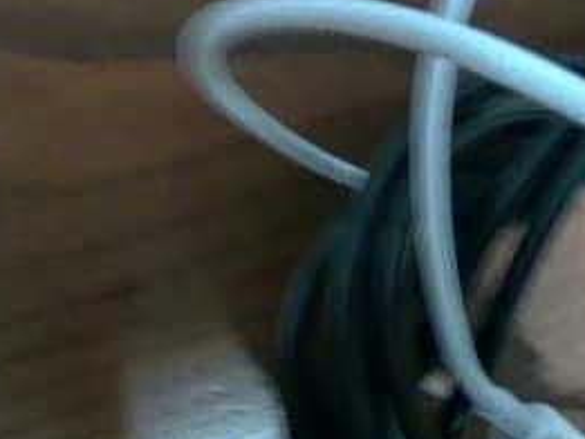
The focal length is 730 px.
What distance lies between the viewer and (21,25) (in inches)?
3.92

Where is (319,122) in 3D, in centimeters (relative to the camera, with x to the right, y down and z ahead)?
(0.4, -1.4, 10.9)

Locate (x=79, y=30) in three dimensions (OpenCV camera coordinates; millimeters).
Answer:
(-28, -25, 101)

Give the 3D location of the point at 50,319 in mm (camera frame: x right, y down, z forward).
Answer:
(-33, 14, 104)

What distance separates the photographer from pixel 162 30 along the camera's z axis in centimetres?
10.3

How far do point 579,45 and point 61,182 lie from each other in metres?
0.082

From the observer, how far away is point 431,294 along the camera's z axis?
9.5 cm

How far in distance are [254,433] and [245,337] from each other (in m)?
0.015

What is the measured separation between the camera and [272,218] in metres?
0.109

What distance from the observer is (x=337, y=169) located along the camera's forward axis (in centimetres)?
10.8

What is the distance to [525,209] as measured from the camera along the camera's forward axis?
0.100m

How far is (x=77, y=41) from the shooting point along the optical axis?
0.101 meters

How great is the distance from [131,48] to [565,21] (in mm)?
67

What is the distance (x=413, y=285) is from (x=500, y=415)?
0.93 inches

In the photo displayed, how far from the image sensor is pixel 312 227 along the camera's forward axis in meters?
0.110

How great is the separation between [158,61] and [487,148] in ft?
0.153

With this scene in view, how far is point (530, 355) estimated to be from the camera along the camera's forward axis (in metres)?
0.120
